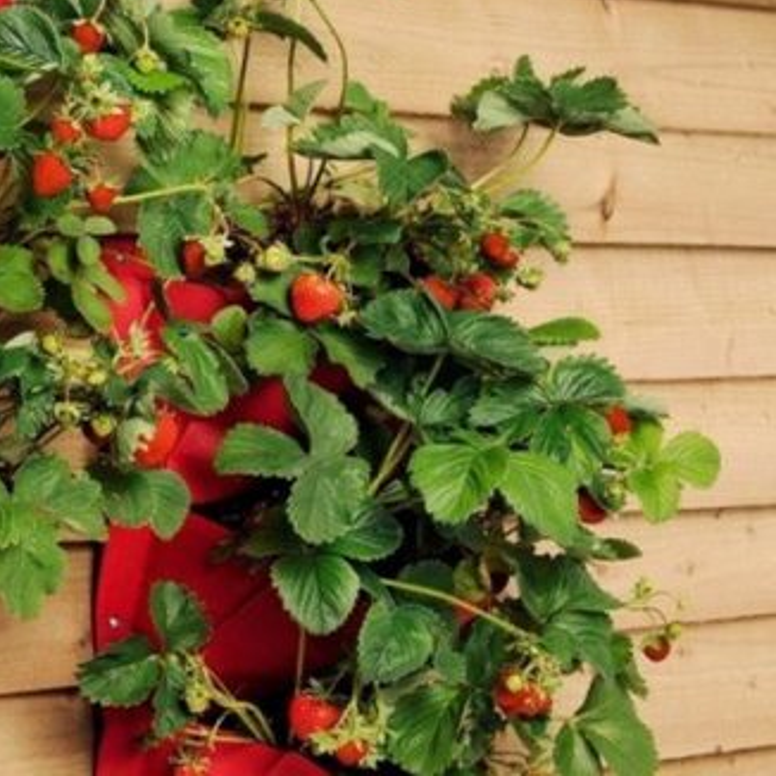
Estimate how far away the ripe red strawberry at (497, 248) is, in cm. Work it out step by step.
Edge pixels: (480, 252), (520, 252)
Physical span ≈ 3.3 cm
Span in the image = 520 - 480 = 40 px
Focal length ≈ 3930 px
Depth = focal length * physical span / span in the image = 3930 * 3.3 / 40 = 324.2 cm
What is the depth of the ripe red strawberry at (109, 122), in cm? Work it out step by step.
Edge pixels: (86, 132), (131, 114)
Physical span ≈ 3.7 cm
Span in the image = sqrt((131 - 86)^2 + (132 - 114)^2) = 48 px
Depth = focal length * physical span / span in the image = 3930 * 3.7 / 48 = 302.9 cm
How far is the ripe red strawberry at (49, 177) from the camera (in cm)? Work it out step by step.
Edge pixels: (48, 151), (48, 198)
Physical span ≈ 3.6 cm
Span in the image = 198 - 151 = 47 px
Depth = focal length * physical span / span in the image = 3930 * 3.6 / 47 = 301.0 cm
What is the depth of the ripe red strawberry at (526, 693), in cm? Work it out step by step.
Edge pixels: (492, 695), (551, 695)
Physical span ≈ 4.7 cm
Span in the image = 551 - 492 = 59 px
Depth = focal length * physical span / span in the image = 3930 * 4.7 / 59 = 313.1 cm
